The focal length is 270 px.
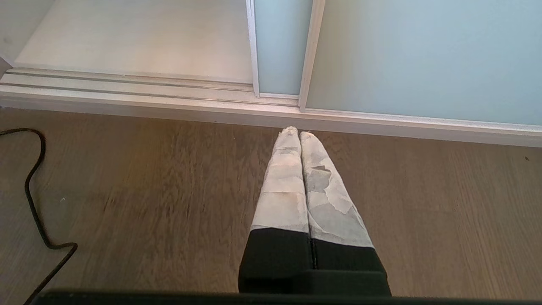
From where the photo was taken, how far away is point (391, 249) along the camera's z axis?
2.219 ft

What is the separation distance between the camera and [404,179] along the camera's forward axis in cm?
75.6

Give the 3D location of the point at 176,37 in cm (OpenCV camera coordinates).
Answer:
(-30.8, -37.0, 86.7)

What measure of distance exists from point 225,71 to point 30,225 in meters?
0.651

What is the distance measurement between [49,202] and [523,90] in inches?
47.42

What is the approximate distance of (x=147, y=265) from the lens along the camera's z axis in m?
0.650

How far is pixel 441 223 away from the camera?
2.320 feet

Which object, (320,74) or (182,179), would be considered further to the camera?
(182,179)

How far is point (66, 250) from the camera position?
0.658 m

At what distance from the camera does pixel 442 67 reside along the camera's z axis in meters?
0.583

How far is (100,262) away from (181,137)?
37.3 cm

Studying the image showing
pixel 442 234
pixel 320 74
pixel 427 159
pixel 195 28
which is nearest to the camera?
pixel 320 74

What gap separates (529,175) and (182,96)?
102.0 cm

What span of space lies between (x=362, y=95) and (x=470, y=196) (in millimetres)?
415

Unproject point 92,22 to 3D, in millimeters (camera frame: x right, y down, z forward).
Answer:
(-595, -430, 888)

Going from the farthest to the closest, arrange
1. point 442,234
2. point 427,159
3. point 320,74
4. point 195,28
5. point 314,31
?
1. point 195,28
2. point 427,159
3. point 442,234
4. point 320,74
5. point 314,31

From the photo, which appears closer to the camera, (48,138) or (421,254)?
(421,254)

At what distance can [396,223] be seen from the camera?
703 millimetres

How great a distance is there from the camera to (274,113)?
769 mm

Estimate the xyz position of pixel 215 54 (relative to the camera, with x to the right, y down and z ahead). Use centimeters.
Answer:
(-17.7, -30.7, 84.1)

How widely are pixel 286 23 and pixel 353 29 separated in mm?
135

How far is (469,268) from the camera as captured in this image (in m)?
0.661

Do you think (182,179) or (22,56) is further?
(22,56)
